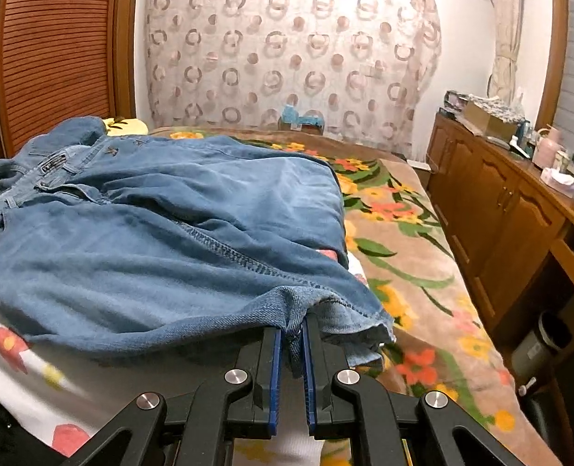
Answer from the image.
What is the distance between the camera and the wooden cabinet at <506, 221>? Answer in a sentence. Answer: The distance between the lens and the wooden cabinet at <506, 221> is 39.2 in.
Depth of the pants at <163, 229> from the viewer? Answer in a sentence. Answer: The pants at <163, 229> lie at roughly 11.6 in from the camera.
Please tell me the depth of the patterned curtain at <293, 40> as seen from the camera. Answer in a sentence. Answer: From the viewpoint of this photo, the patterned curtain at <293, 40> is 68.8 in away.
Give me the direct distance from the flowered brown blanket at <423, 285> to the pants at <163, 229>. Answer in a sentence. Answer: The segment joining the flowered brown blanket at <423, 285> and the pants at <163, 229> has a length of 22.3 in.
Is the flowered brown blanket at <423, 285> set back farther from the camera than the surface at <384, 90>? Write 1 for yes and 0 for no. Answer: 0
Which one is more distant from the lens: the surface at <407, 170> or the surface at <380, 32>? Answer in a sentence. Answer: Of the surface at <407, 170> and the surface at <380, 32>, the one sitting further away is the surface at <380, 32>.
